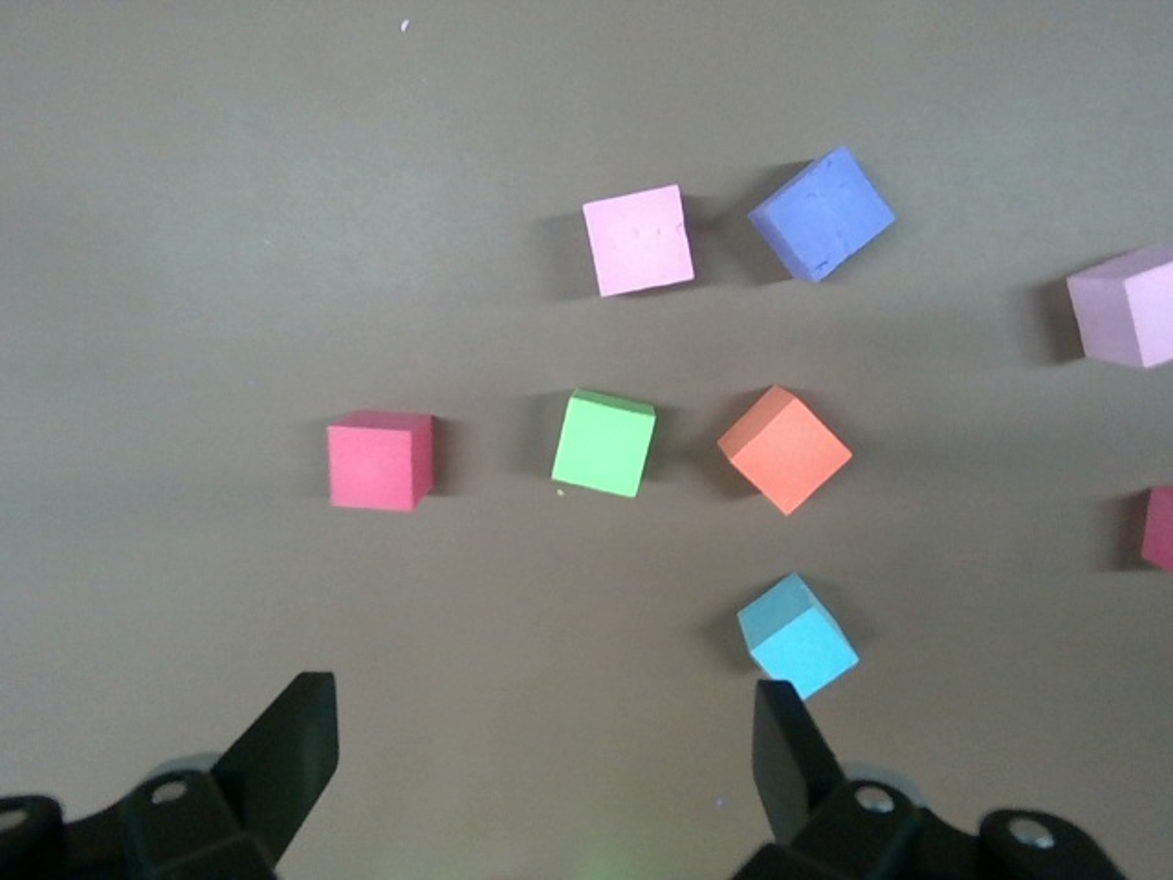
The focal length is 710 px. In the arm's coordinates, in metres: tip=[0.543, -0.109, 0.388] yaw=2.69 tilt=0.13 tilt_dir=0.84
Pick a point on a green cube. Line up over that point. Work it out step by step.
Green cube: pixel (605, 440)
Going straight down, the gripper lands at: (593, 437)
Gap right in the image: about 0.009 m
Gap up in the image: about -0.002 m
Image right, in the arm's axes = (cos(yaw), sin(yaw)) = (cos(2.69), sin(2.69)) = (-0.900, 0.436)
Image up, in the arm's axes = (-sin(yaw), cos(yaw)) = (-0.436, -0.900)
Move = gap right * image right + gap up * image up = 0.009 * (-0.900, 0.436) + (-0.002) * (-0.436, -0.900) = (-0.007, 0.006) m
Goal = tip + move = (0.543, -0.109) + (-0.007, 0.006) = (0.536, -0.103) m
Length of the move = sqrt((-0.007)^2 + 0.006^2) = 0.009 m
Lined up before the move (within 0.02 m)? 0.009 < 0.02, so yes
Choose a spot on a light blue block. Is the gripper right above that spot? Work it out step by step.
Light blue block: pixel (829, 211)
Going straight down, the gripper lands at: (593, 437)
Gap right in the image: about 0.154 m
Gap up in the image: about 0.145 m
Image right, in the arm's axes = (cos(yaw), sin(yaw)) = (cos(2.69), sin(2.69)) = (-0.900, 0.436)
Image up, in the arm's axes = (-sin(yaw), cos(yaw)) = (-0.436, -0.900)
Move = gap right * image right + gap up * image up = 0.154 * (-0.900, 0.436) + 0.145 * (-0.436, -0.900) = (-0.202, -0.063) m
Goal = tip + move = (0.543, -0.109) + (-0.202, -0.063) = (0.341, -0.172) m
Length of the move = sqrt((-0.202)^2 + (-0.063)^2) = 0.212 m
Lined up (within 0.02 m)? 0.212 >= 0.02, so no
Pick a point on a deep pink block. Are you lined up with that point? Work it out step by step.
Deep pink block: pixel (380, 450)
Going straight down, the gripper lands at: (593, 437)
Gap right in the image: about -0.149 m
Gap up in the image: about -0.006 m
Image right, in the arm's axes = (cos(yaw), sin(yaw)) = (cos(2.69), sin(2.69)) = (-0.900, 0.436)
Image up, in the arm's axes = (-sin(yaw), cos(yaw)) = (-0.436, -0.900)
Move = gap right * image right + gap up * image up = -0.149 * (-0.900, 0.436) + (-0.006) * (-0.436, -0.900) = (0.137, -0.060) m
Goal = tip + move = (0.543, -0.109) + (0.137, -0.060) = (0.680, -0.169) m
Length of the move = sqrt(0.137^2 + (-0.060)^2) = 0.150 m
Lined up (within 0.02 m)? 0.150 >= 0.02, so no
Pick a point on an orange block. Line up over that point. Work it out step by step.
Orange block: pixel (789, 453)
Going straight down, the gripper lands at: (593, 437)
Gap right in the image: about 0.134 m
Gap up in the image: about -0.013 m
Image right, in the arm's axes = (cos(yaw), sin(yaw)) = (cos(2.69), sin(2.69)) = (-0.900, 0.436)
Image up, in the arm's axes = (-sin(yaw), cos(yaw)) = (-0.436, -0.900)
Move = gap right * image right + gap up * image up = 0.134 * (-0.900, 0.436) + (-0.013) * (-0.436, -0.900) = (-0.115, 0.070) m
Goal = tip + move = (0.543, -0.109) + (-0.115, 0.070) = (0.428, -0.039) m
Length of the move = sqrt((-0.115)^2 + 0.070^2) = 0.135 m
Lined up before the move (within 0.02 m)? 0.135 >= 0.02, so no
